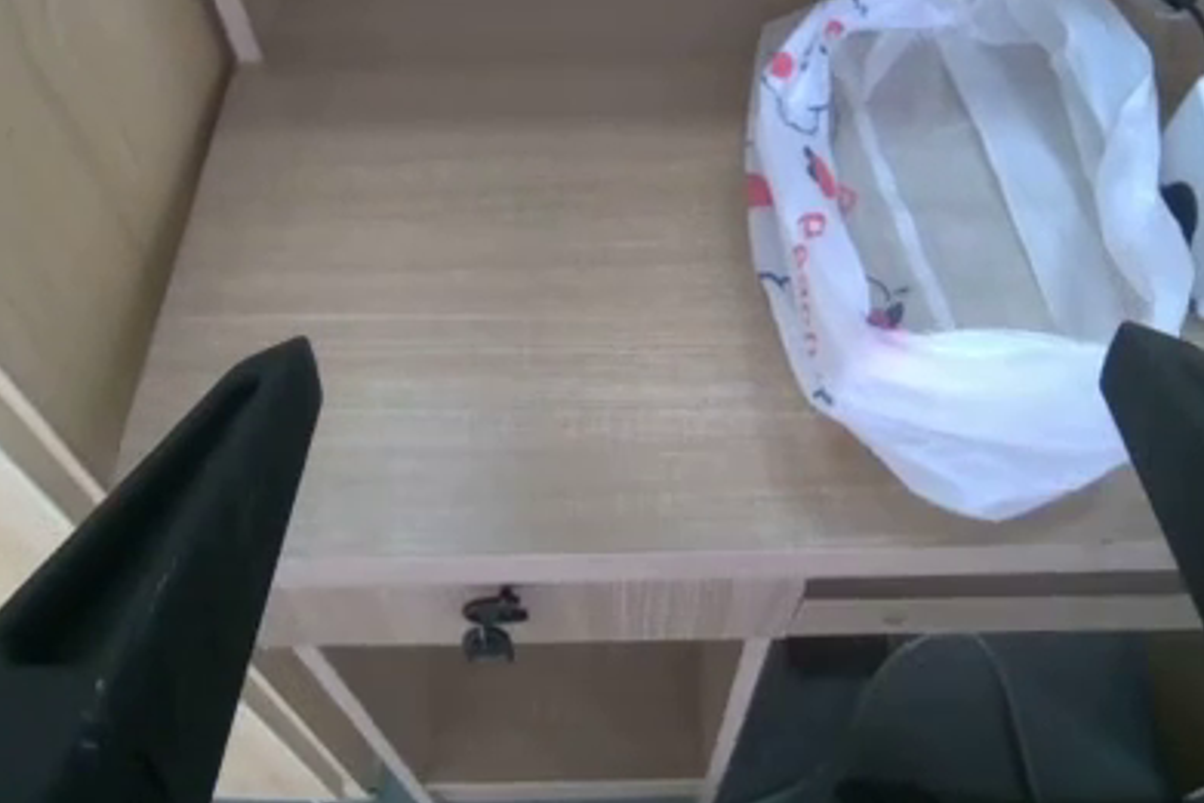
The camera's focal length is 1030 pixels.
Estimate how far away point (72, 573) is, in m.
0.089
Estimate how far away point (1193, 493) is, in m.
0.110
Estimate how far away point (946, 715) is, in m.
1.117
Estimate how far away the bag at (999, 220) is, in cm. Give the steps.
Real size ≈ 20.6 cm
Opposite edges: (754, 269), (1162, 188)
Size in pixels = √((1162 − 754)² + (269 − 188)²) = 416 px
Distance = focal length × real size / size in pixels = 1030 × 20.6 / 416 = 51.0 cm
